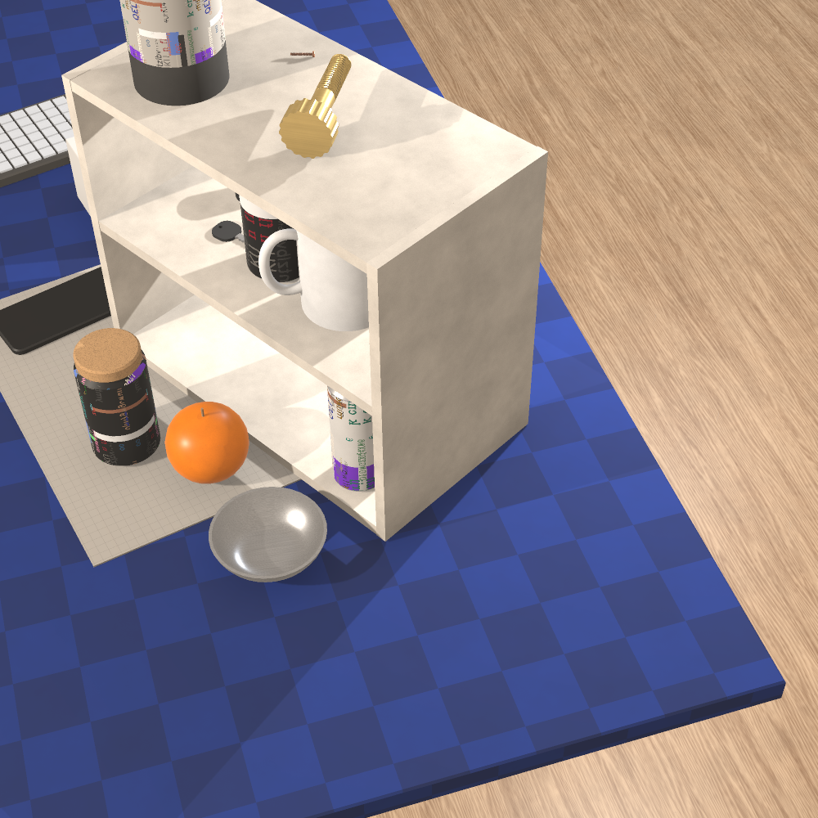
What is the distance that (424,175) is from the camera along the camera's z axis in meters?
1.25

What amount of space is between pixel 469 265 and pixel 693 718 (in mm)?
445

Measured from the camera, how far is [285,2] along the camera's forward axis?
2.10 metres

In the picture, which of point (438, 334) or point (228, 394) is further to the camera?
point (228, 394)

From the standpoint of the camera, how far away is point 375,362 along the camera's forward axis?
124.0cm

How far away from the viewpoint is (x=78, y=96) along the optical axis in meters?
1.37

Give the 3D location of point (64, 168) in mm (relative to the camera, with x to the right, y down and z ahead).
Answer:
(-431, -300, 1827)

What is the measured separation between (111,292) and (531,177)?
1.657ft

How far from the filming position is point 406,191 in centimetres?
123.1

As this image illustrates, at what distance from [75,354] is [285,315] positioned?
0.681 feet

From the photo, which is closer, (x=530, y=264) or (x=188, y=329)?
(x=530, y=264)

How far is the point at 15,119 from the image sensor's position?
1874 millimetres

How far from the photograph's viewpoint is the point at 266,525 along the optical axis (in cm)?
141.7

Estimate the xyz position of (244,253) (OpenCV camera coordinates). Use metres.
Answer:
(-0.161, -0.152, 1.432)

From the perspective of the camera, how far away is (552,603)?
1.36 metres

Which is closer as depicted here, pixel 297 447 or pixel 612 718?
pixel 612 718

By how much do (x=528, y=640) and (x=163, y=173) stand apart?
23.84 inches
